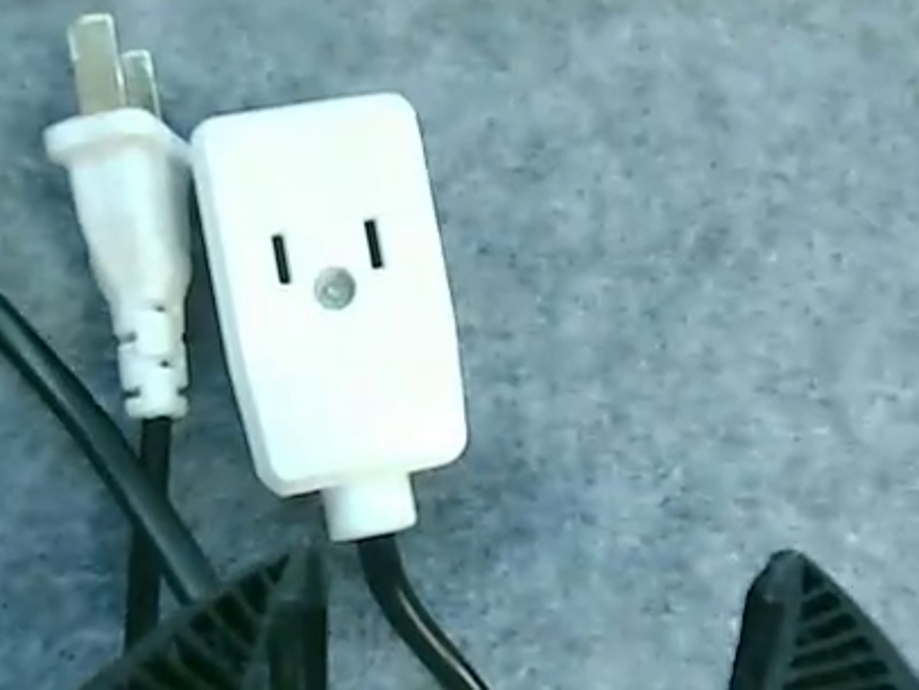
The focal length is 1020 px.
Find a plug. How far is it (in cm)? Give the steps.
Position in the image: (315, 193)
Edges: (298, 104), (376, 534)
Apparent size = √((376 − 298)² + (534 − 104)²) = 437 px
Physical size ≈ 5.6 cm
Distance from the camera = focal length × physical size / apparent size = 1020 × 5.6 / 437 = 13.1 cm
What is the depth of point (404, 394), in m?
0.129
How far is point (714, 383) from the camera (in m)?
0.152
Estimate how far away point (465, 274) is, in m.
0.149
